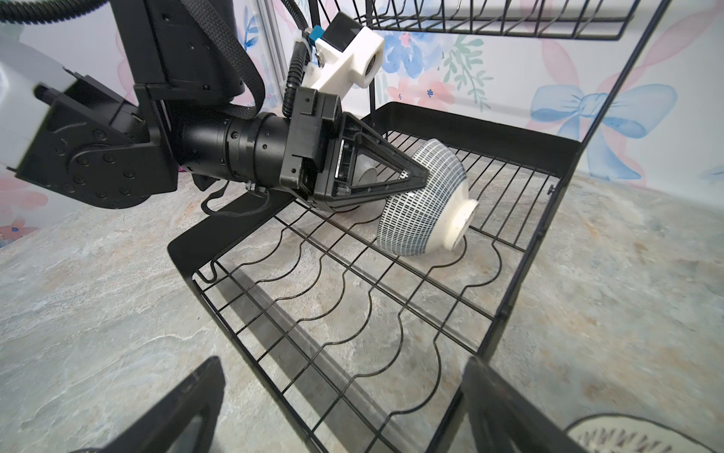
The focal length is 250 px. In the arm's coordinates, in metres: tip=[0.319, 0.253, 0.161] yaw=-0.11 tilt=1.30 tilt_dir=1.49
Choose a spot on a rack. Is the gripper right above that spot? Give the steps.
Rack: at (355, 327)
Going straight down, the gripper lands at: (367, 450)
Error right in the picture ≈ -0.007 m
Error up in the picture ≈ 0.090 m
Picture right, in the arm's axes = (cos(yaw), sin(yaw)) = (cos(-0.11), sin(-0.11)) = (0.994, -0.110)
Picture up, in the arm's axes = (-sin(yaw), cos(yaw)) = (0.110, 0.994)
Move = error right · picture right + error up · picture up = -0.007 · (0.994, -0.110) + 0.090 · (0.110, 0.994) = (0.003, 0.090) m
Goal = tip + move = (0.319, 0.253) + (0.003, 0.090) = (0.322, 0.343) m
Length of the move = √(0.003² + 0.090²) = 0.090 m
Lined up (within 0.02 m)? 0.090 ≥ 0.02, so no
